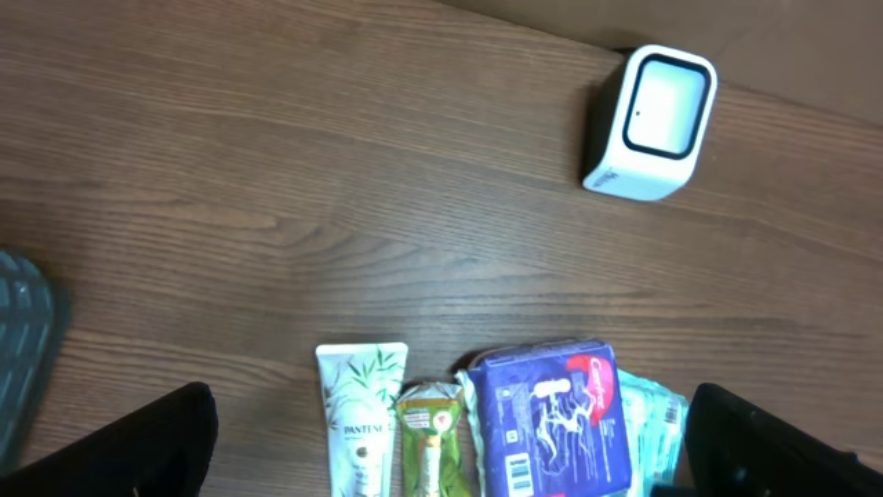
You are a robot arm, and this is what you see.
**Question:** Camera distance of the Pantene tube?
**Answer:** Around 378 mm.

**Question:** What's the left-right separation from the fingertips to the Pantene tube?
**Answer:** 70 mm left.

